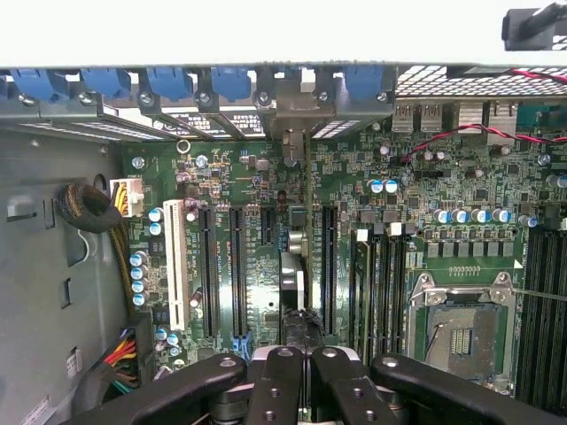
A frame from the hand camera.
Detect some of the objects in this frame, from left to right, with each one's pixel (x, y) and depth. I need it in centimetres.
1. blue plastic clip: [51, 86], 10.8 cm
2. black cable bundle: [83, 206], 17.2 cm
3. blue plastic clip: [113, 83], 10.8 cm
4. white power connector: [134, 197], 21.1 cm
5. blue silver capacitor: [136, 274], 23.0 cm
6. blue silver capacitor: [139, 258], 22.9 cm
7. white PCI slot: [174, 219], 22.0 cm
8. blue plastic clip: [174, 84], 10.8 cm
9. black PCI slot: [206, 218], 22.7 cm
10. blue plastic clip: [232, 83], 10.9 cm
11. black PCI slot: [236, 214], 22.4 cm
12. black PCI slot: [267, 213], 22.6 cm
13. black PCI slot: [329, 276], 23.7 cm
14. blue plastic clip: [362, 82], 10.8 cm
15. blue silver capacitor: [376, 187], 22.4 cm
16. black RAM slot: [398, 244], 23.3 cm
17. green computer motherboard: [421, 258], 23.9 cm
18. black RAM slot: [541, 378], 25.0 cm

